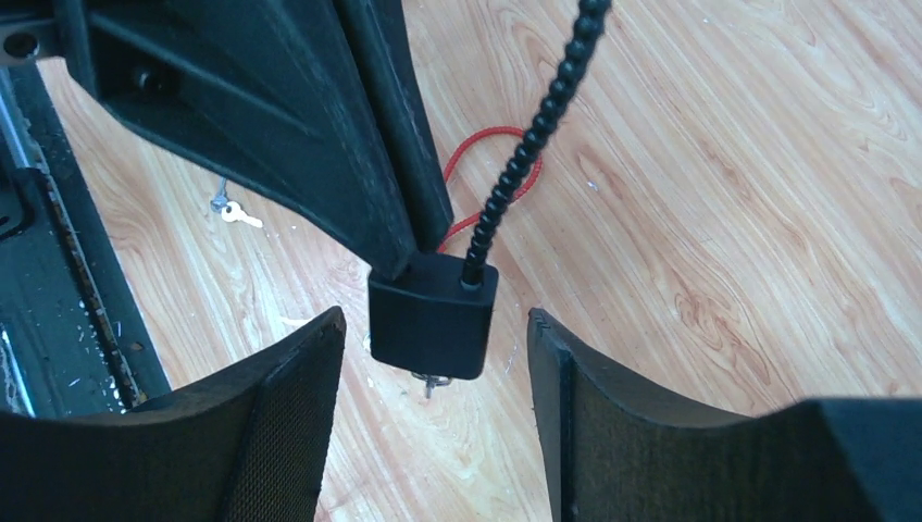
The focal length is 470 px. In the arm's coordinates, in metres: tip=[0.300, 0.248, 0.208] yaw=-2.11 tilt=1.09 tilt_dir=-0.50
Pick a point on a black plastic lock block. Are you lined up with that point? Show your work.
Black plastic lock block: at (431, 315)
Spot straight below the gripper: (438, 319)
Error right in the image ≈ 0.001 m
Error up in the image ≈ -0.002 m
Image right, in the arm's axes = (cos(yaw), sin(yaw)) = (cos(-2.11), sin(-2.11)) = (-0.513, -0.858)
Image up, in the arm's axes = (-sin(yaw), cos(yaw)) = (0.858, -0.513)
Move = error right · image right + error up · image up = 0.001 · (-0.513, -0.858) + (-0.002) · (0.858, -0.513) = (-0.002, 0.000) m
New position = tip + move = (0.300, 0.248) + (-0.002, 0.000) = (0.298, 0.248) m
Distance to move = √((-0.002)² + 0.000²) = 0.002 m
Lined up (within 0.02 m)? 0.002 < 0.02, so yes
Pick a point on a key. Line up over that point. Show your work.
Key: at (232, 214)
Spot straight below the gripper: (438, 319)
Error right in the image ≈ -0.189 m
Error up in the image ≈ 0.101 m
Image right, in the arm's axes = (cos(yaw), sin(yaw)) = (cos(-2.11), sin(-2.11)) = (-0.513, -0.858)
Image up, in the arm's axes = (-sin(yaw), cos(yaw)) = (0.858, -0.513)
Move = error right · image right + error up · image up = -0.189 · (-0.513, -0.858) + 0.101 · (0.858, -0.513) = (0.184, 0.110) m
New position = tip + move = (0.300, 0.248) + (0.184, 0.110) = (0.484, 0.358) m
Distance to move = √(0.184² + 0.110²) = 0.214 m
Lined up before moving (within 0.02 m)? 0.214 ≥ 0.02, so no
